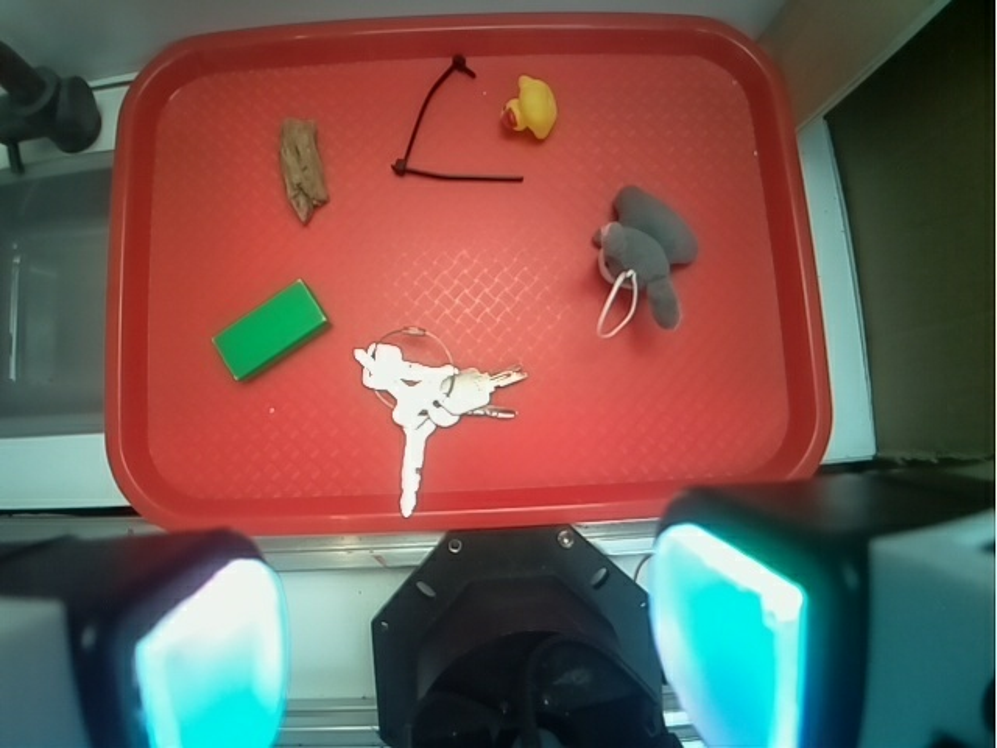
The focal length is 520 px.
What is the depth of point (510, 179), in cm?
32.7
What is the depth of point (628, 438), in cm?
31.4
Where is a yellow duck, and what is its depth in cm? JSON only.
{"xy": [531, 108], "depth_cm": 31.7}
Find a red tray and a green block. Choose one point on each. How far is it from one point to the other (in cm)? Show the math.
Red tray: at (732, 390), depth: about 31.8 cm
Green block: at (270, 329), depth: about 31.3 cm
Gap in the image plane: about 29.0 cm
Depth gap = 31.8 - 31.3 = 0.5 cm
Straight-line distance = sqrt(gap in the image plane^2 + depth gap^2) = sqrt(29.0^2 + 0.5^2) = 29.0 cm
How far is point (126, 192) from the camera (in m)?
0.312
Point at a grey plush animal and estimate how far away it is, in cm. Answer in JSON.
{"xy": [644, 250], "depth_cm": 30.3}
